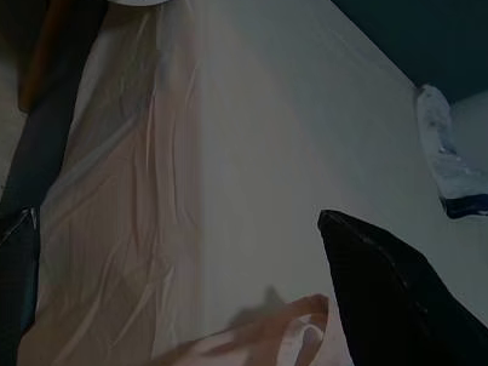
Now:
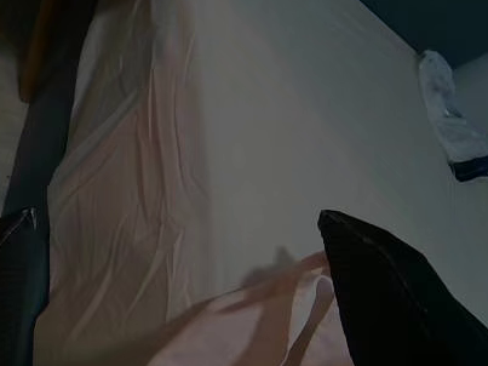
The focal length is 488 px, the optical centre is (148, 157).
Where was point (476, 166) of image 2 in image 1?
[468, 204]
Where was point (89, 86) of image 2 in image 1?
[88, 105]
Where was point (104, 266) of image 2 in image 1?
[93, 293]
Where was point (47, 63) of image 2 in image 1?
[49, 75]
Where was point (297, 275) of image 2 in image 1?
[285, 322]
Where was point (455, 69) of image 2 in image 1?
[453, 105]
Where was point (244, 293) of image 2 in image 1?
[231, 334]
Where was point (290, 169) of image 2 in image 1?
[284, 205]
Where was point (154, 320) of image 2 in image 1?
[139, 356]
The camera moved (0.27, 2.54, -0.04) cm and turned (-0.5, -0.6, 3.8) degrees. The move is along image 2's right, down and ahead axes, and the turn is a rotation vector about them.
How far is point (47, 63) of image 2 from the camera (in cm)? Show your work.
In image 1: (49, 75)
Lens distortion: small
Without the rotation = (49, 75) rotated by (0.5, 0.6, -3.8) degrees = (49, 77)
Parallax in y = 77 − 63 = 14 px
Pixels from centre = 77 − 157 = -80 px
Depth = (focal length × move down − pixels from centre × move ahead) / parallax = (488 × 2.54 − (-80) × (-0.04)) / 14 = (1239.52 − 3.2) / 14 = 1236.32 / 14 = 88.3 cm
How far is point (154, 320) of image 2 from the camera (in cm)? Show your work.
In image 1: (139, 356)
Lens distortion: small
Without the rotation = (139, 356) rotated by (0.5, 0.6, -3.8) degrees = (157, 351)
Parallax in y = 351 − 320 = 31 px
Pixels from centre = 351 − 157 = 194 px
Depth = (focal length × move down − pixels from centre × move ahead) / parallax = (488 × 2.54 − 194 × (-0.04)) / 31 = (1239.52 − (-7.76)) / 31 = 1247.28 / 31 = 40.2 cm
